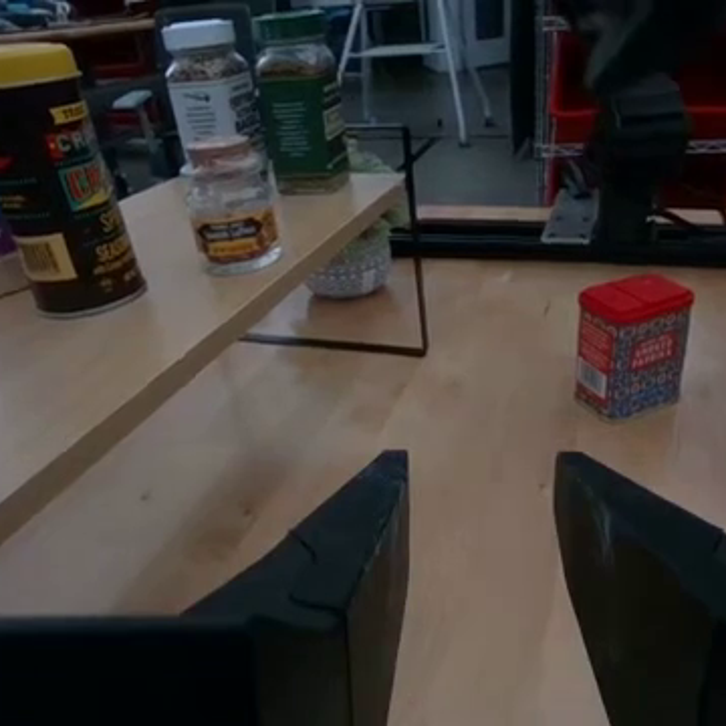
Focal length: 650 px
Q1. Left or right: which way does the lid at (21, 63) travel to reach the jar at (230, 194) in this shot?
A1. right

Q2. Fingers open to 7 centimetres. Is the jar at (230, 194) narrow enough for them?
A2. yes

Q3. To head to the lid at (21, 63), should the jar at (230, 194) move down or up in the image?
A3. up

